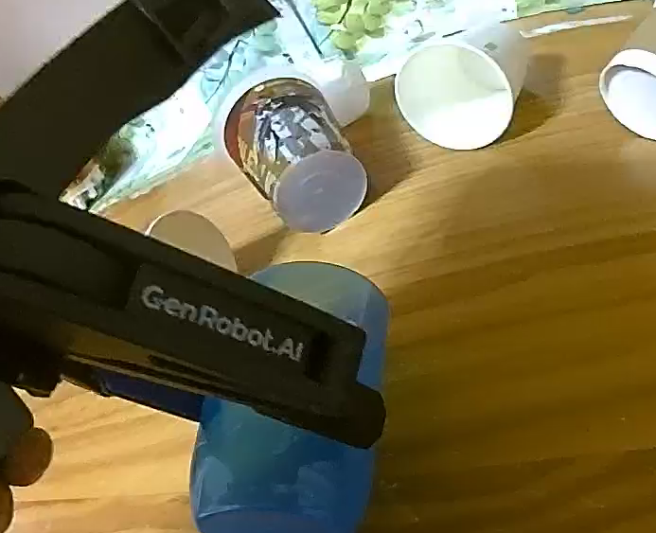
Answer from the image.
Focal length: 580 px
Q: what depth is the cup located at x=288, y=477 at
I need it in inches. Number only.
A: 6.3
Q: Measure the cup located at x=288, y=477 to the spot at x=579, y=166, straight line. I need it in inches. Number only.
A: 8.8
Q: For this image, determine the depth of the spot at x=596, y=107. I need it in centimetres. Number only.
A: 32.3
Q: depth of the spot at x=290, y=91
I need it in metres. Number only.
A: 0.371
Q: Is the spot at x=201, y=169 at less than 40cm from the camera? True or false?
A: False.
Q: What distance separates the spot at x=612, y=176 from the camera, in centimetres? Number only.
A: 26.9
